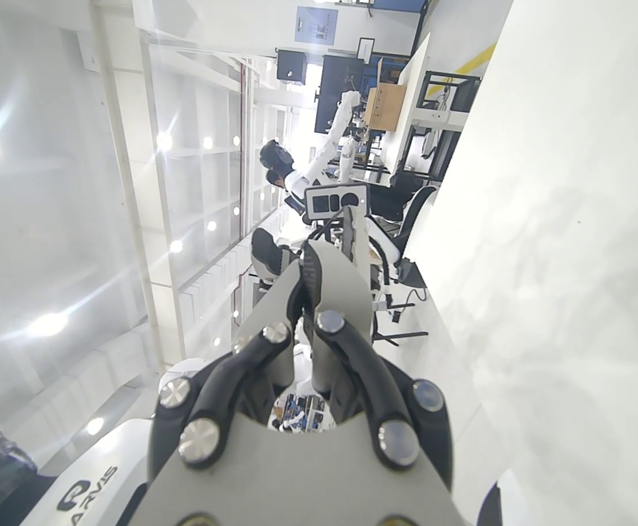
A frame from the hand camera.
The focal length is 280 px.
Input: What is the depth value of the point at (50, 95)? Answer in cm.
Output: approximately 283.9 cm
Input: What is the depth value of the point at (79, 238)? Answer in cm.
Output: approximately 334.0 cm
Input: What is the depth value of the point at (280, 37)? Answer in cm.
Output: approximately 393.1 cm
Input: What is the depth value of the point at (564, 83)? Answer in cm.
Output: approximately 25.8 cm
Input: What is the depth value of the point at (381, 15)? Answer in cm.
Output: approximately 384.6 cm
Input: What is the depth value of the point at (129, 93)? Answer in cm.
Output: approximately 331.8 cm
